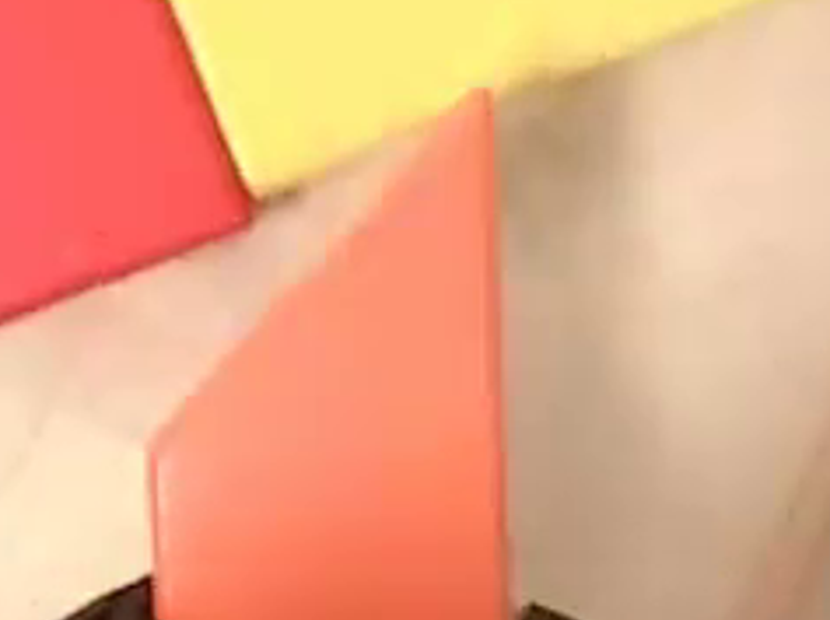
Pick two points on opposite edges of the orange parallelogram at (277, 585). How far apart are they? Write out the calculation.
Physical span ≈ 2.7 cm
Edges: (151, 589), (505, 578)
Span in the image = √((505 − 151)² + (589 − 578)²) = 354 px
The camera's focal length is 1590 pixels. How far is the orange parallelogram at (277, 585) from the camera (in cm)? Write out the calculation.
Depth = focal length × physical span ÷ span in the image = 1590 × 2.7 ÷ 354 = 12.1 cm
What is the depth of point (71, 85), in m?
0.121
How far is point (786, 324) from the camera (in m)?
0.136
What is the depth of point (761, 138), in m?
0.132
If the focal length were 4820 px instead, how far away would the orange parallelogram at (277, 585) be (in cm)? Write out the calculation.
Depth = focal length × physical span ÷ span in the image = 4820 × 2.7 ÷ 354 = 36.8 cm
